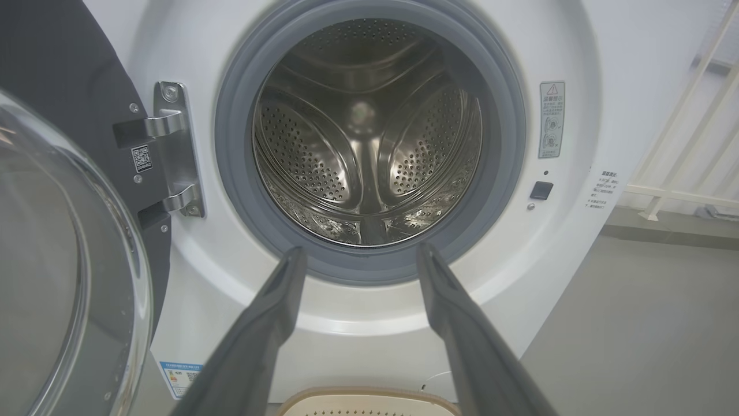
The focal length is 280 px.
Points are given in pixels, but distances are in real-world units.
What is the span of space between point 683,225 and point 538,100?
1.664 m

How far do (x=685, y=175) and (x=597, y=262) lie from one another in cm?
71.5

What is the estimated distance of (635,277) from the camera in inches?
41.05

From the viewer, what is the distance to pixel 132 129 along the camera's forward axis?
22.1 cm

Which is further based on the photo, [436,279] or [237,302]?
[237,302]

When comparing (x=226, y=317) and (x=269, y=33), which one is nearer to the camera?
(x=269, y=33)

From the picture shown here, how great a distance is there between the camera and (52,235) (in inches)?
6.51

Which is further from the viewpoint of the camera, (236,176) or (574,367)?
(574,367)

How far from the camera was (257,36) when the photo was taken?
9.55 inches

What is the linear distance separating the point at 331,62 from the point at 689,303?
1377mm

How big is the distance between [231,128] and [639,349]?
42.52 inches

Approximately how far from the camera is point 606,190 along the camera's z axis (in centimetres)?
32.8

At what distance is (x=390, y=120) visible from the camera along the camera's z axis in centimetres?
61.9

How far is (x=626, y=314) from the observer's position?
859 millimetres

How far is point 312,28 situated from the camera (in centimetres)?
24.5

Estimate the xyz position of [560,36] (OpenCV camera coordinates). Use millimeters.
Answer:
(176, -174, 256)

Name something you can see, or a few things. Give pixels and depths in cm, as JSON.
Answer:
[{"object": "QR code", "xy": [142, 159], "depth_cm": 23.4}, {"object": "door", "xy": [58, 58], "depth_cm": 15.4}, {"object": "blue label", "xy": [176, 374], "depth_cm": 44.2}]

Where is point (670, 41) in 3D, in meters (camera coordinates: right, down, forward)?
(0.281, -0.172, 0.249)
